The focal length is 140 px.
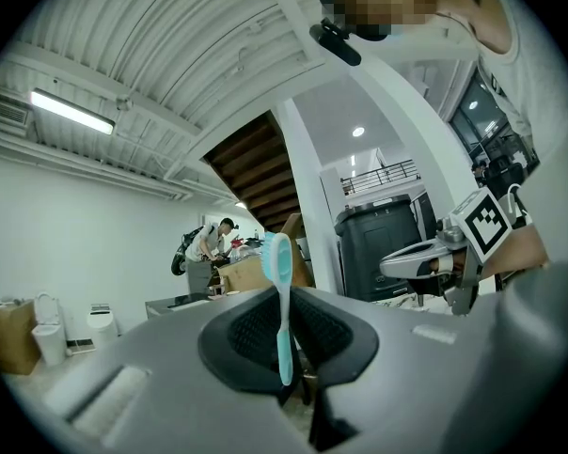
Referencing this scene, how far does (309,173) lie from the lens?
123.3cm

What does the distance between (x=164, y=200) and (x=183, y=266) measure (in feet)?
5.114

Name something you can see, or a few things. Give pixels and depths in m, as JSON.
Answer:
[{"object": "teal toothbrush", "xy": [285, 349], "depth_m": 0.102}]

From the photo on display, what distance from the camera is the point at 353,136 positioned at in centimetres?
485.3

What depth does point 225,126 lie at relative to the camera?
136.2cm

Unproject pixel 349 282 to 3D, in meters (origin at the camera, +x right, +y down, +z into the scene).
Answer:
(0.460, 0.395, 0.920)

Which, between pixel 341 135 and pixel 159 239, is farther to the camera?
pixel 341 135

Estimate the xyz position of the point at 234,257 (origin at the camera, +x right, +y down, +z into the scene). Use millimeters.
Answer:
(-415, 256, 1146)

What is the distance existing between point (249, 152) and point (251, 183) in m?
0.546

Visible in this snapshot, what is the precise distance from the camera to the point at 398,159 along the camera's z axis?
203.13 inches

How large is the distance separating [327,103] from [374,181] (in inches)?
154.87

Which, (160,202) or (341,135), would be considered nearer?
(160,202)

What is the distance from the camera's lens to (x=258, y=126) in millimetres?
1569

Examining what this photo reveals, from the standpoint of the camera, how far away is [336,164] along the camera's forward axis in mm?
6483

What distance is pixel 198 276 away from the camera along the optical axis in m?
1.360

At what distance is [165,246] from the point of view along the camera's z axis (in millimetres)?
2169

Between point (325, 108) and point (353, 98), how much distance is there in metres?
0.939

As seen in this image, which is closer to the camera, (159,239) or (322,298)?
(322,298)
